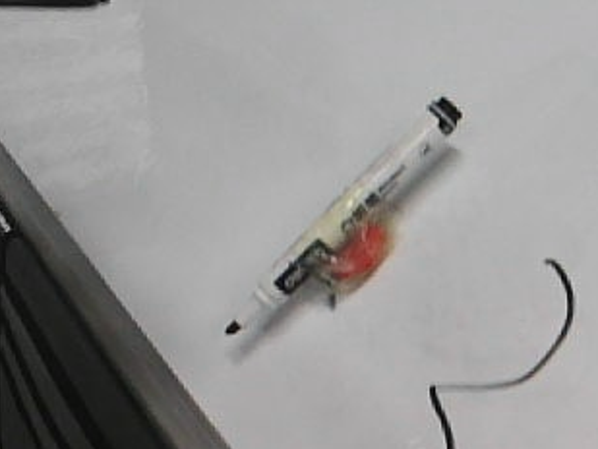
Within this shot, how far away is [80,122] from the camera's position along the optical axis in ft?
1.980

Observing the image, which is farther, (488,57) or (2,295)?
(2,295)

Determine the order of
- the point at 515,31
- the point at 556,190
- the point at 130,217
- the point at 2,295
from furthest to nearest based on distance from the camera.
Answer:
the point at 2,295
the point at 130,217
the point at 515,31
the point at 556,190

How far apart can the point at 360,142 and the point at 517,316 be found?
0.134 meters

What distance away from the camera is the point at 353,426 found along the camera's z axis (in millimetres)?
366

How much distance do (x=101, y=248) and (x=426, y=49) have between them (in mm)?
202

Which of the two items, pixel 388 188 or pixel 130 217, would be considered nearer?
pixel 388 188

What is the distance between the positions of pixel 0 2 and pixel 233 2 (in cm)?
27.6

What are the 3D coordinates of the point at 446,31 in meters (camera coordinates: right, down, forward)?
(0.070, -0.092, 0.455)

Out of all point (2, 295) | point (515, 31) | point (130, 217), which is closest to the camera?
point (515, 31)

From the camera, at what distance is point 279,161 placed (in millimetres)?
476

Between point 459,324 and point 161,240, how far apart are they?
0.190 meters

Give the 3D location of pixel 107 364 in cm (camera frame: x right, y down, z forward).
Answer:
(-9.0, 6.8, 46.8)

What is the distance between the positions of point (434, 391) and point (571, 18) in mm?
179

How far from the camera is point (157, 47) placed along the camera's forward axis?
23.55 inches

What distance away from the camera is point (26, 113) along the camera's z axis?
64.6 centimetres

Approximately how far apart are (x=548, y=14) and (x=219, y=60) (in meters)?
0.203

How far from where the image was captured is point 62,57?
0.657m

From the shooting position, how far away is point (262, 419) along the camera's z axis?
393mm

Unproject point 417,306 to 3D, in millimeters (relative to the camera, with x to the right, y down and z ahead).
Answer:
(47, 33, 378)

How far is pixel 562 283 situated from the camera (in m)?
0.345

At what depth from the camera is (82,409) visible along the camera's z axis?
58.4 cm

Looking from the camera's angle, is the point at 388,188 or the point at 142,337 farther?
the point at 142,337
